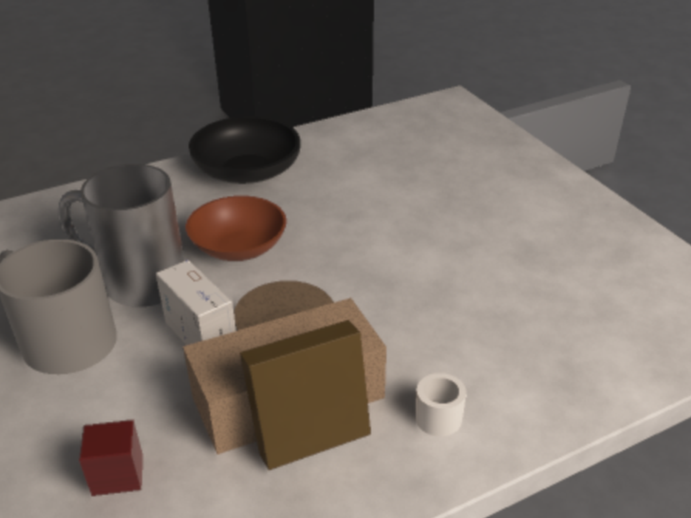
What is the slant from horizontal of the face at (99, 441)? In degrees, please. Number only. 0
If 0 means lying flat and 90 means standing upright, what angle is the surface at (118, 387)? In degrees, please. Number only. 0
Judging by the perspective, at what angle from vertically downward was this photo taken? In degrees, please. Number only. 53
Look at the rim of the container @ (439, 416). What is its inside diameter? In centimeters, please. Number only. 3
